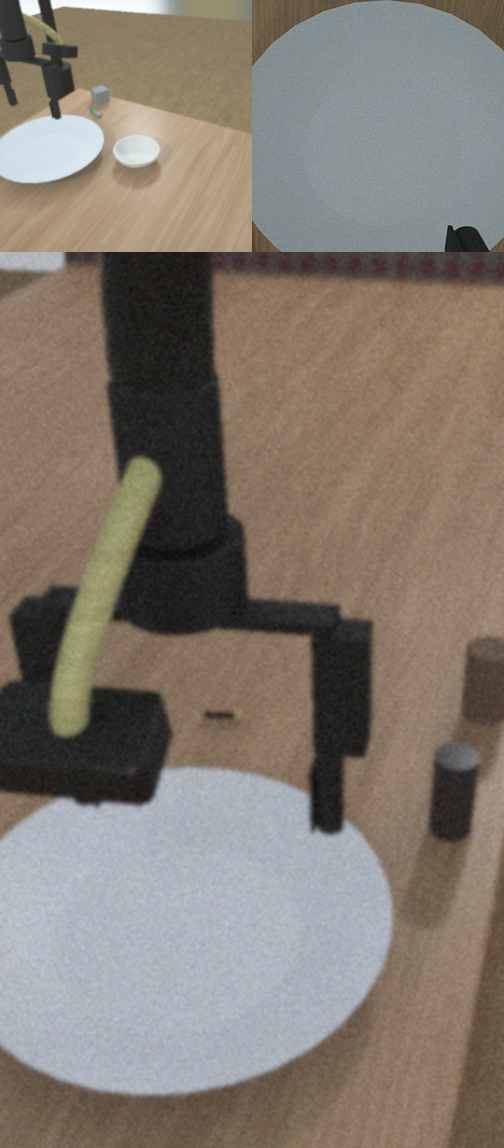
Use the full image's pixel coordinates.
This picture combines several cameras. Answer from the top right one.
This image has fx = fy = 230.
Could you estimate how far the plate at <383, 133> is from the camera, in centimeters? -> 19.1 cm
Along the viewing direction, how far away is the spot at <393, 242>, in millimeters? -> 216 mm
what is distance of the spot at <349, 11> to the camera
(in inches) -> 5.8 in
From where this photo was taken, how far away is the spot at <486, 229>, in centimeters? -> 19.7 cm
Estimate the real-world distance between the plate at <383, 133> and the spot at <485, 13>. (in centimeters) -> 11.6 cm
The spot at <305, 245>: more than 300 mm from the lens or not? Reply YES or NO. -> NO
